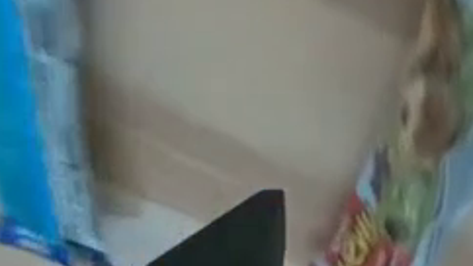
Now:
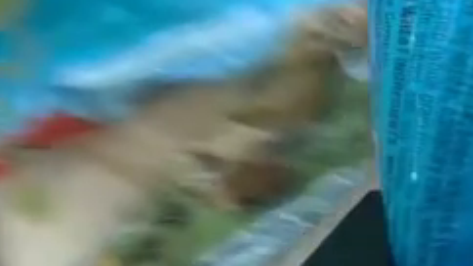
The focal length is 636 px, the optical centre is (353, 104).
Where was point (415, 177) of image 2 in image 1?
moved
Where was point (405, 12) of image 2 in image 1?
moved
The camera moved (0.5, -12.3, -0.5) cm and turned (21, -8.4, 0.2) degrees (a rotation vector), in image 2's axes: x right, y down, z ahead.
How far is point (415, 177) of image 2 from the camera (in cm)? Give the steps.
Match in image 1: it moved, so can't triangulate
Depth by eye ≈ 7.3 cm
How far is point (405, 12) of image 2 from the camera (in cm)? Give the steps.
Match in image 1: it moved, so can't triangulate
Depth by eye ≈ 7.2 cm
